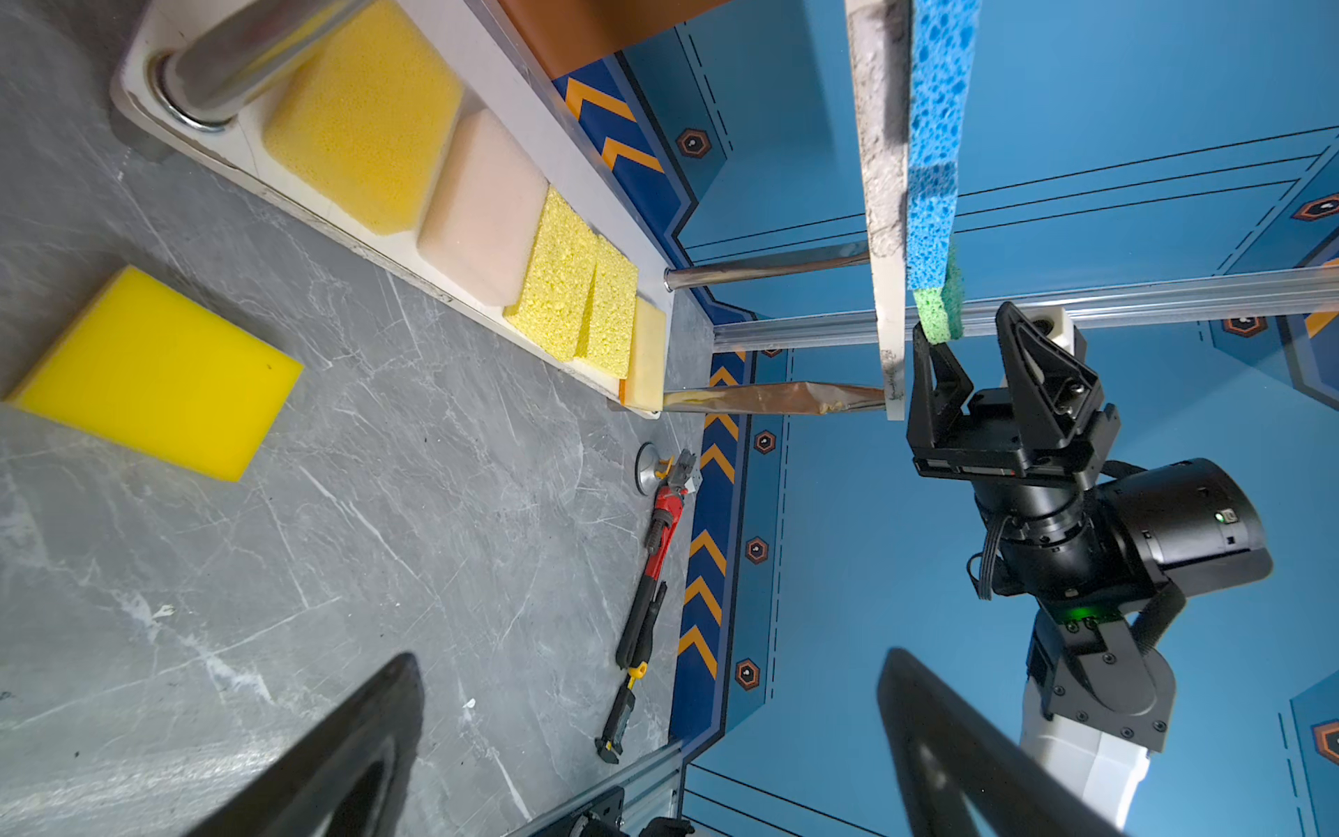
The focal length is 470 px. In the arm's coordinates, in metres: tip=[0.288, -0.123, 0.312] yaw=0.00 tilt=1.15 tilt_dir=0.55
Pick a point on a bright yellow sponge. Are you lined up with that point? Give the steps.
Bright yellow sponge: at (546, 315)
Spot straight below the gripper: (107, 532)
Gap right in the image ≈ 0.224 m
Gap up in the image ≈ 0.136 m
Image right, in the arm's axes = (cos(yaw), sin(yaw)) = (cos(0.00), sin(0.00)) = (1.000, 0.000)
Image up, in the arm's axes = (-sin(yaw), cos(yaw)) = (0.000, 1.000)
Move = gap right × image right + gap up × image up = 0.224 × (1.000, 0.000) + 0.136 × (0.000, 1.000) = (0.224, 0.136) m
Goal = tip + move = (0.288, -0.123) + (0.224, 0.136) = (0.512, 0.013) m
Length of the move = √(0.224² + 0.136²) = 0.262 m
Lined up (within 0.02 m)? 0.262 ≥ 0.02, so no
